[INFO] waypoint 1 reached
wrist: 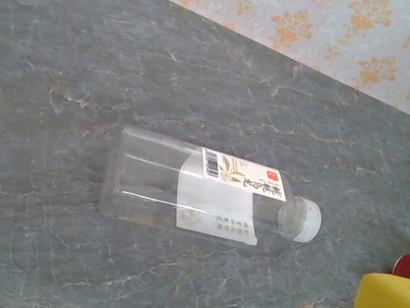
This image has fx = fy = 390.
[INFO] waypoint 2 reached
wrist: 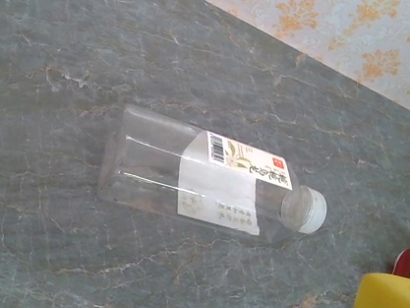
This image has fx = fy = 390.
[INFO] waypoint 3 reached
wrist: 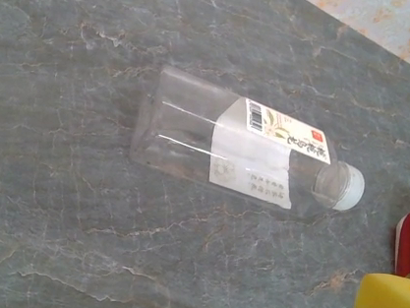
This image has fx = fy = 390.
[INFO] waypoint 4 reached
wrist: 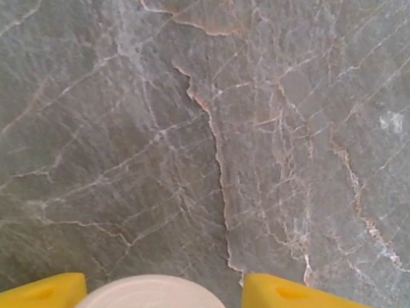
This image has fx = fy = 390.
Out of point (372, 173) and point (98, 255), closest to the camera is point (98, 255).
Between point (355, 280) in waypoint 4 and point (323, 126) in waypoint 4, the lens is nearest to point (323, 126) in waypoint 4.
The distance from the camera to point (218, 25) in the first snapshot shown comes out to 20.4in.
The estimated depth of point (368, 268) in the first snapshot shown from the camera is 16.4in.
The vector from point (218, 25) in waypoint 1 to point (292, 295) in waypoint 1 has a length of 13.5in.
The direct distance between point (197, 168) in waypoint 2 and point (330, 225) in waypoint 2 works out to 7.3in.
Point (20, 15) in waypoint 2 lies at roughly 13.3in from the camera.
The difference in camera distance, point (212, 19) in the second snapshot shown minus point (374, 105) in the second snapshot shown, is -3.5in.
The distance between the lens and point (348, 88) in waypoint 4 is 4.2in.
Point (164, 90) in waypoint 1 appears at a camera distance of 16.2in.
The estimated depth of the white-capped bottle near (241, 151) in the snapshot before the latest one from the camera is 11.3in.
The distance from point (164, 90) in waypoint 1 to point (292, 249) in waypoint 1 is 8.0in.
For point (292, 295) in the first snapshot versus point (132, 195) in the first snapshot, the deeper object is point (292, 295) in the first snapshot.
